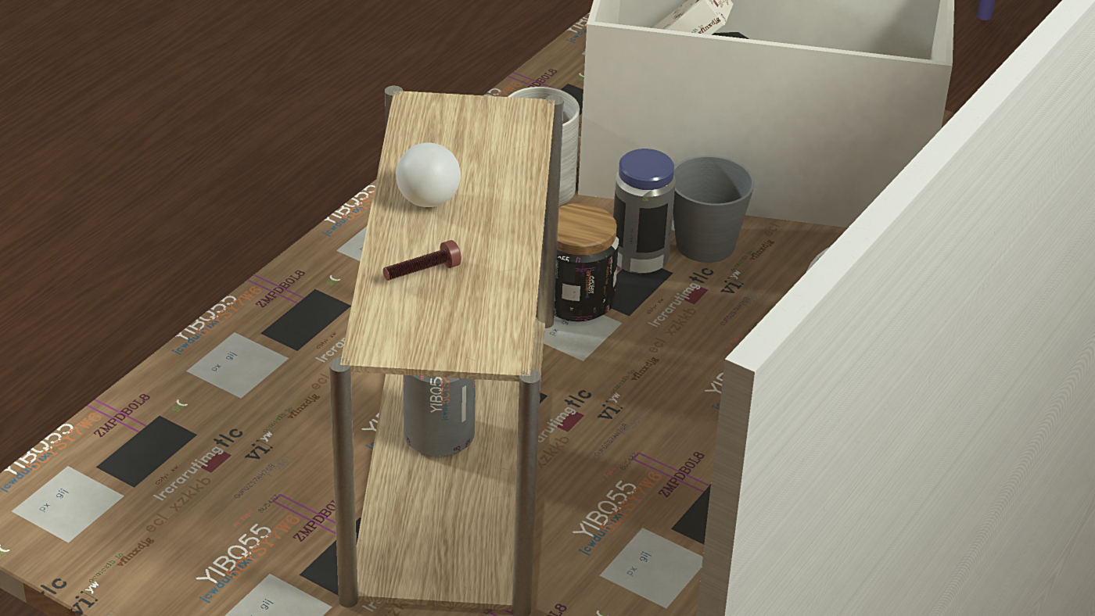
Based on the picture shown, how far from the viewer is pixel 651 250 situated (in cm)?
225.8

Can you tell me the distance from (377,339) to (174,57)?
2.223 m

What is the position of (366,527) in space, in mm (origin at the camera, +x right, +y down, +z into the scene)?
(-165, 200, 1966)

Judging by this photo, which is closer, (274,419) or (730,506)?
(730,506)

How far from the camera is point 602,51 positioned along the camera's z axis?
2.271 m

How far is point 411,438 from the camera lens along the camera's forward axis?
2035 millimetres

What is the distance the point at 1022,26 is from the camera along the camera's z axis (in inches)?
159.27

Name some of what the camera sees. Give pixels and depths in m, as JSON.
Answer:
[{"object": "ball", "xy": [428, 174], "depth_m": 1.863}, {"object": "cup", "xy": [710, 206], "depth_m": 2.240}]

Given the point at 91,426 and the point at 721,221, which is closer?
the point at 91,426

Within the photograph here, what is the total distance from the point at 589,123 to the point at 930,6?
1.437 feet

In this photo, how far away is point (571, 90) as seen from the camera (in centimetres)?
255.5

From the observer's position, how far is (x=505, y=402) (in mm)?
2106

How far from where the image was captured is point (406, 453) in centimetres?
204.5

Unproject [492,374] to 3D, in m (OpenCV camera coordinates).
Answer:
(-0.044, 0.054, 1.730)

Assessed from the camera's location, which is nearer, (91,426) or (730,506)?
(730,506)

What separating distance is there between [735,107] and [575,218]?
234 mm

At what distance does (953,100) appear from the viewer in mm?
3839

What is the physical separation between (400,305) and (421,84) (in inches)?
81.41
